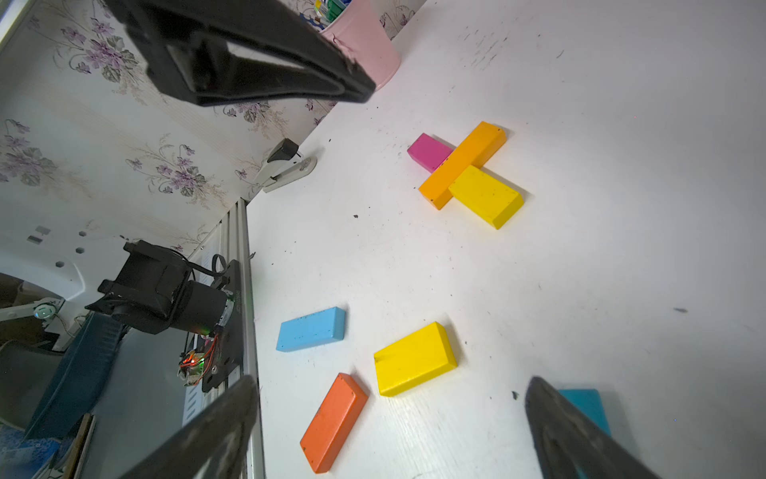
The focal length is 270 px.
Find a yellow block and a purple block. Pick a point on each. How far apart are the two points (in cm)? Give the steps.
Yellow block: at (419, 358), depth ≈ 19.6 cm
Purple block: at (429, 152), depth ≈ 29.4 cm
Gap in the image plane ≈ 17.1 cm
Depth gap = 29.4 - 19.6 = 9.8 cm
Total distance = √(gap in the image plane² + depth gap²) = √(17.1² + 9.8²) = 19.7 cm
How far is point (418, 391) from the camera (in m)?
0.199
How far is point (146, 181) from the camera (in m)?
0.550
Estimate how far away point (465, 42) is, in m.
0.378
